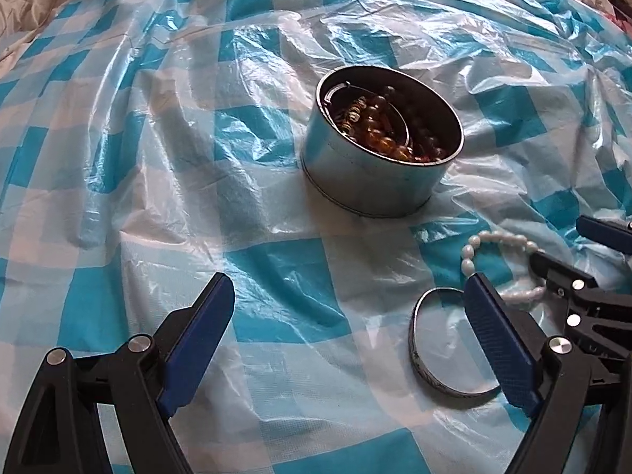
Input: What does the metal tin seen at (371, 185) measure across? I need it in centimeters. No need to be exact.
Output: 9 centimeters
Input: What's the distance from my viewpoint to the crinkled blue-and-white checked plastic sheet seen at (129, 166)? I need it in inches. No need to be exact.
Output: 7 inches
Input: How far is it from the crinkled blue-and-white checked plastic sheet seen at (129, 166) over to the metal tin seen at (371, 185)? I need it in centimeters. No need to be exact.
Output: 15 centimeters
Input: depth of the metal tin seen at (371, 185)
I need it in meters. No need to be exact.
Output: 0.18 meters
